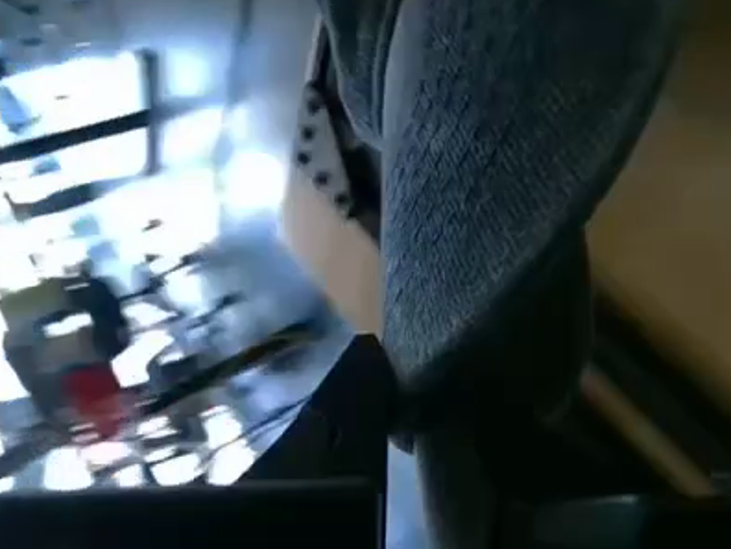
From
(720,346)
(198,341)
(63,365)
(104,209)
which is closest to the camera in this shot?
(720,346)

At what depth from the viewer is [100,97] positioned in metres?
3.378

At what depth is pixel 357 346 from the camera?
0.104 m

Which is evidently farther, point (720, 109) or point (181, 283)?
point (181, 283)

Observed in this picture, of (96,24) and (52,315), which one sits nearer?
(52,315)

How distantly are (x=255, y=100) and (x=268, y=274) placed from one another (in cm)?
80.3

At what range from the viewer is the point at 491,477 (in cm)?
6.3

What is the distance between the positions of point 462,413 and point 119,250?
4152 mm

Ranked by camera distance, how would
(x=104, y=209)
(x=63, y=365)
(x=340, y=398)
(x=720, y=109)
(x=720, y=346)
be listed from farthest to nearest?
(x=104, y=209) → (x=63, y=365) → (x=720, y=346) → (x=720, y=109) → (x=340, y=398)

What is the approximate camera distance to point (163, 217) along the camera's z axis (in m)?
3.395

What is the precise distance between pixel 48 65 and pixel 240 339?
2291 mm

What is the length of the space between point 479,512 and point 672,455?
255mm

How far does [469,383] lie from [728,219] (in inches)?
7.19

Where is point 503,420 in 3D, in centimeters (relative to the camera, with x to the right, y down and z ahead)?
(1.7, 1.8, 7.5)

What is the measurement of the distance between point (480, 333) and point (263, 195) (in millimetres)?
2382

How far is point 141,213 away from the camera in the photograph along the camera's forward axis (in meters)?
3.649

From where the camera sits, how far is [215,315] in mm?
3372

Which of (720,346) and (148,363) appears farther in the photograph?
(148,363)

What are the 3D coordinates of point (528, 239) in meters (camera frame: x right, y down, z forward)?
(0.025, -0.005, 0.091)

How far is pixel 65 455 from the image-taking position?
3.391m

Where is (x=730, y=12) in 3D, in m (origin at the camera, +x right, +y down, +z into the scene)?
(0.119, -0.086, 0.194)

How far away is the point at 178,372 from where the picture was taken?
3.210 m

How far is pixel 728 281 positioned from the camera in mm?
230
